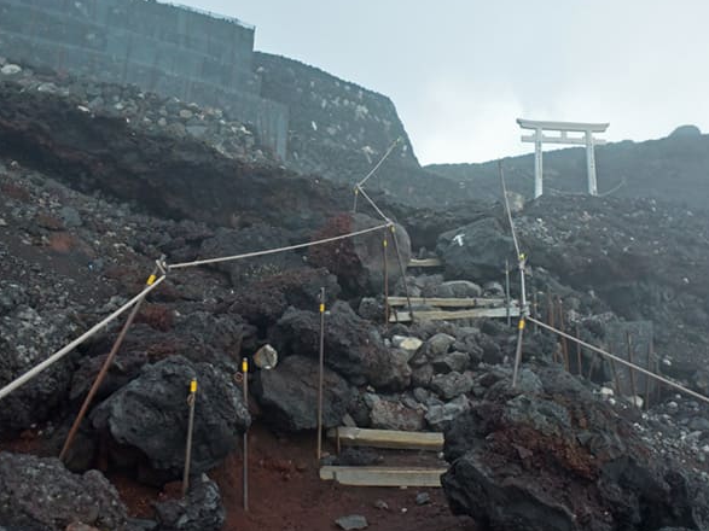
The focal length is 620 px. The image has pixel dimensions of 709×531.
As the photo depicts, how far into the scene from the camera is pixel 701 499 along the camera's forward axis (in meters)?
5.34

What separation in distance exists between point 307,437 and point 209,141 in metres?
11.6

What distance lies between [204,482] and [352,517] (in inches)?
51.4

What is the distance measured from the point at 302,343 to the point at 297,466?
1422mm

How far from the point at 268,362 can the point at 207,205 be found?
5.95 meters

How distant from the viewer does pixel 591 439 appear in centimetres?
429

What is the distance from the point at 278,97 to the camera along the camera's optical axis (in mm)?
24301

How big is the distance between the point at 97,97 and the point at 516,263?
1152 centimetres

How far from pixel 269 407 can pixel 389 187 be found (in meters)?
16.9

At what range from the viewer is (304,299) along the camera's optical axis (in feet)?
26.8

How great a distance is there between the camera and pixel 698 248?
1650 cm

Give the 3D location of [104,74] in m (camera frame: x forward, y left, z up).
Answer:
(19.81, 7.89, 6.05)

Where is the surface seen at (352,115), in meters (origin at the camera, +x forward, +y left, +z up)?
(26.32, 0.10, 6.36)

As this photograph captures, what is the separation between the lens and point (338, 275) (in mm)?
9488

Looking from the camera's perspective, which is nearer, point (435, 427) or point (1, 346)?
point (1, 346)

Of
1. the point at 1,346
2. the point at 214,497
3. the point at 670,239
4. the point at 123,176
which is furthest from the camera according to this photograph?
the point at 670,239

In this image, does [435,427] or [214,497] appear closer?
[214,497]

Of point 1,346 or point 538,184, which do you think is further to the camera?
point 538,184

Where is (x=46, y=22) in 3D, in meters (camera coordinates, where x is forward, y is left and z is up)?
(19.75, 9.68, 7.65)

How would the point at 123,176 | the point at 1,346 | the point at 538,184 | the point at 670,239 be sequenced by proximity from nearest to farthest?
the point at 1,346, the point at 123,176, the point at 670,239, the point at 538,184

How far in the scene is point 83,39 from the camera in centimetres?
2015

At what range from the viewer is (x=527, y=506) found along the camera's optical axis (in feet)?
13.1

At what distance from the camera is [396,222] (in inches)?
509
